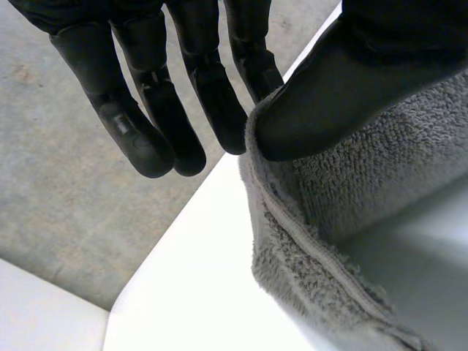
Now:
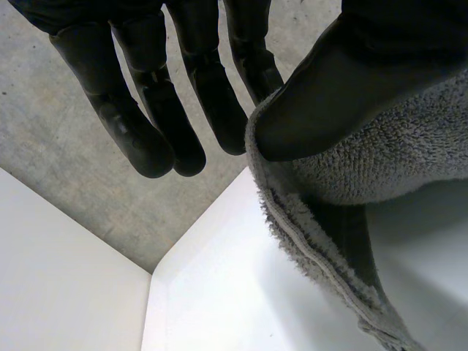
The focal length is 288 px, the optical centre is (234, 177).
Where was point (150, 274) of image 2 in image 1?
[108, 311]
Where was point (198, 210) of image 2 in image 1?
[154, 236]
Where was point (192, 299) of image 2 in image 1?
[143, 340]
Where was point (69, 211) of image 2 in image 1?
[9, 256]
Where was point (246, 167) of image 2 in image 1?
[199, 187]
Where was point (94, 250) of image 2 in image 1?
[40, 296]
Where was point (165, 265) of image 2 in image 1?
[122, 300]
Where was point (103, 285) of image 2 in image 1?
[49, 335]
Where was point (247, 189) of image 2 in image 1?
[199, 211]
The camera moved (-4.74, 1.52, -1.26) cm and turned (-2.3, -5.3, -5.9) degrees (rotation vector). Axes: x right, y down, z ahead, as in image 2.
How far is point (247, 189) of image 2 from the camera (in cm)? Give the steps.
In image 1: (199, 211)
Lens distortion: small
Without the rotation = (199, 211) rotated by (2.3, 5.3, 5.9) degrees = (223, 197)
Parallax in x = 223 - 247 = -24 px
Pixels from centre = 223 - 234 = -11 px
Depth = (focal length * move right - pixels from centre * move ahead) / parallax = (288 * (-4.74) - (-11) * (-1.26)) / (-24) = (-1365.12 - 13.86) / (-24) = -1378.98 / (-24) = 57.5 cm
